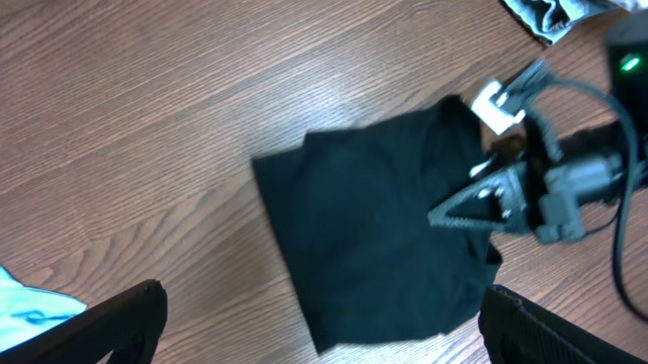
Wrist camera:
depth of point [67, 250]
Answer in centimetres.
Somewhere near 34.4 centimetres.
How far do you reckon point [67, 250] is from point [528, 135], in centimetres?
Just about 45.9 centimetres.
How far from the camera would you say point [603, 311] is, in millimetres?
Its depth is about 399 millimetres.
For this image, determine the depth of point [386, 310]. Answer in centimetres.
It's 37.3 centimetres away.
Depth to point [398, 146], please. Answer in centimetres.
37.5 centimetres, roughly.
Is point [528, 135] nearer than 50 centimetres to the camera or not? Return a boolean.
true
